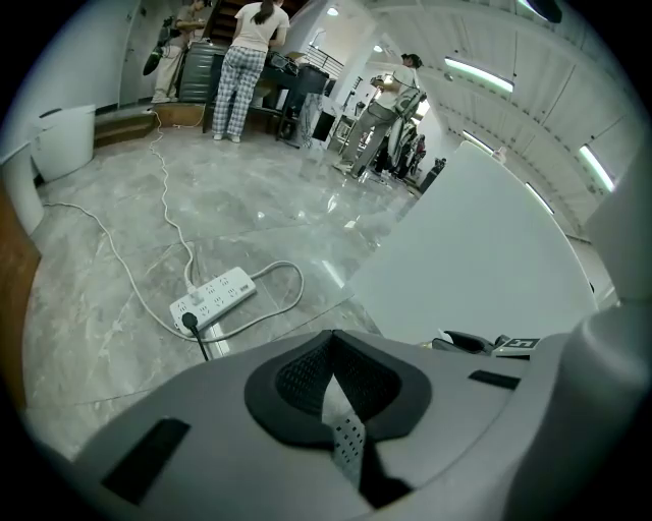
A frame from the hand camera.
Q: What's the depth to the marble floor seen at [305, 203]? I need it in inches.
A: 34 in
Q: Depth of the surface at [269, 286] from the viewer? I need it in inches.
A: 18 in
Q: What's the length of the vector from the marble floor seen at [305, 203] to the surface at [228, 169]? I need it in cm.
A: 55 cm
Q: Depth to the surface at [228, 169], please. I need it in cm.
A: 79 cm
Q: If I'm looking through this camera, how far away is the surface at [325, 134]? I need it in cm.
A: 201 cm
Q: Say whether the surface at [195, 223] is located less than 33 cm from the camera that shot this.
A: No
